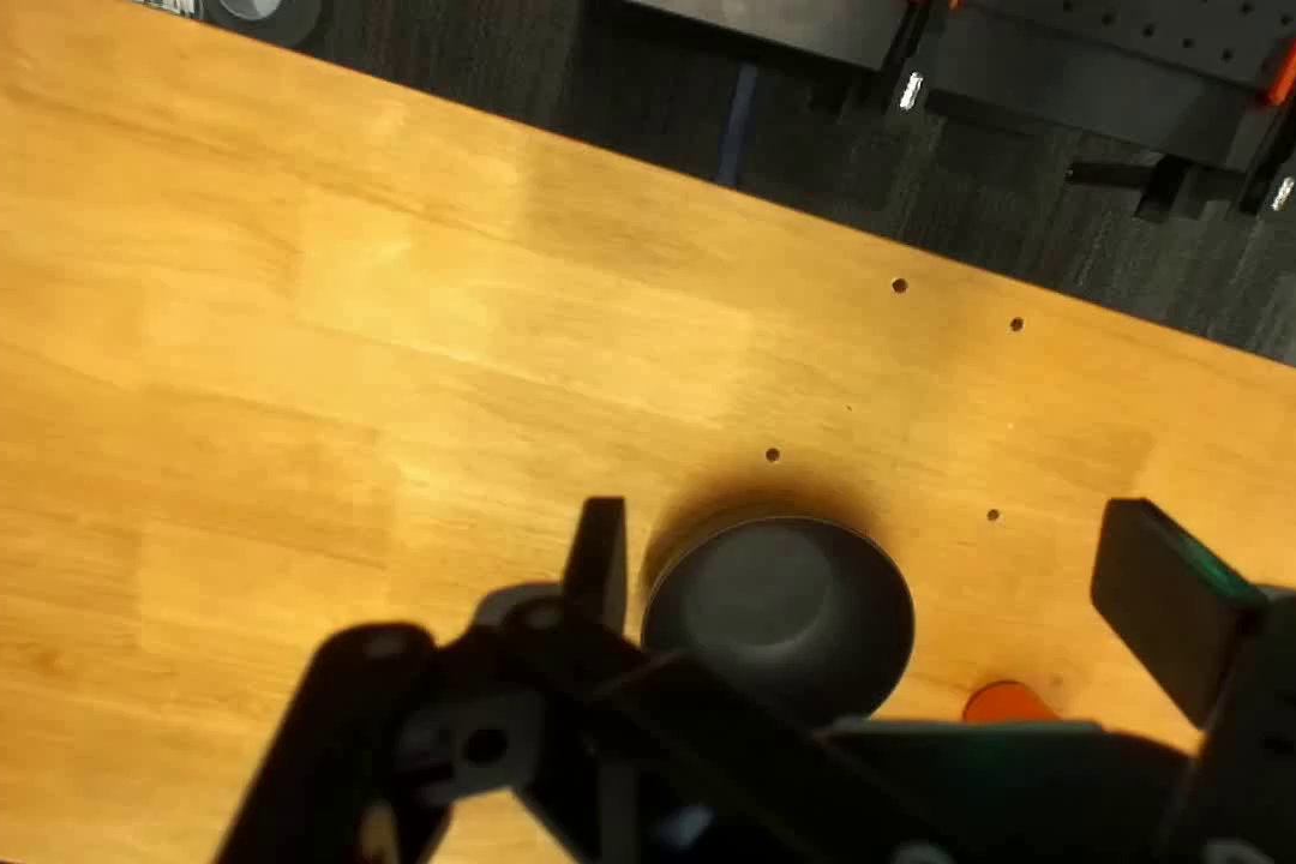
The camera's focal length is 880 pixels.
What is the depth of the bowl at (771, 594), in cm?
57.3
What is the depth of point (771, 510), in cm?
57.4
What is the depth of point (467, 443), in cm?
56.0
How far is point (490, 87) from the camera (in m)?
1.26
